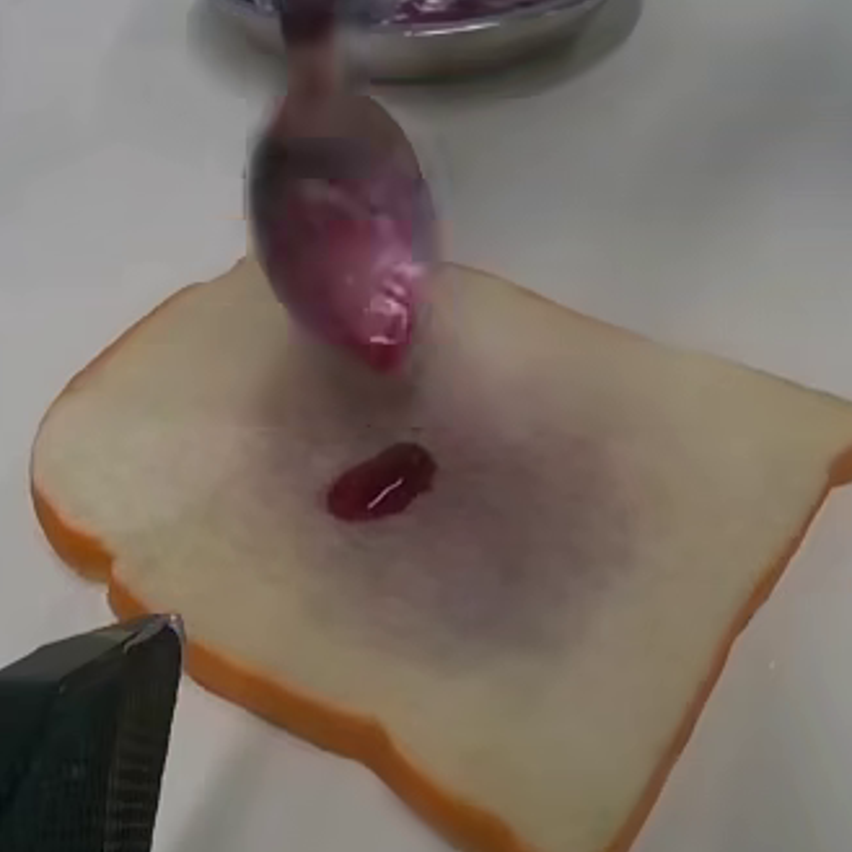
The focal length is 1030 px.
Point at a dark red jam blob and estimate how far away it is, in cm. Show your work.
Position in the image: (379, 485)
Edge pixels: (333, 515), (430, 460)
Apparent size = √((430 - 333)² + (515 - 460)²) = 112 px
Actual size ≈ 2.0 cm
Depth = focal length · actual size / apparent size = 1030 · 2.0 / 112 = 18.4 cm
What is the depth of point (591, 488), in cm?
17.8
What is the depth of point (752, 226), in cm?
23.7
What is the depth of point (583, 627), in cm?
16.1
